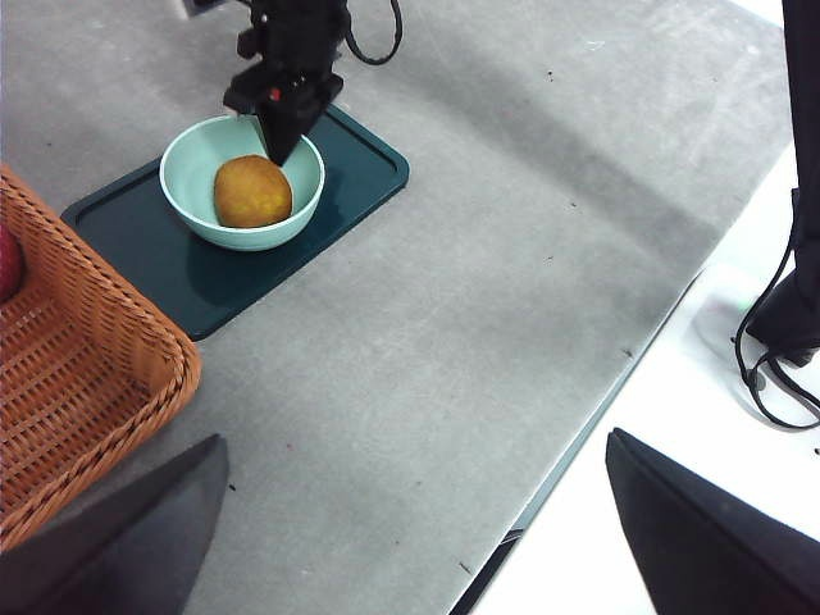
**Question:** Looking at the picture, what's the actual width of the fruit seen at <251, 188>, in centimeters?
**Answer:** 5.9 centimeters

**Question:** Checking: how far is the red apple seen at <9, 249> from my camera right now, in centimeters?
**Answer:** 38.6 centimeters

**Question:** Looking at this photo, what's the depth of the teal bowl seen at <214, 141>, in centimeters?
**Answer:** 47.3 centimeters

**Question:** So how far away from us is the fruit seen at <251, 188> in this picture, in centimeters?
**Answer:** 45.2 centimeters

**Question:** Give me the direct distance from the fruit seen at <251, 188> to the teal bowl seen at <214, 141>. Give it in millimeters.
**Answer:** 59 millimeters

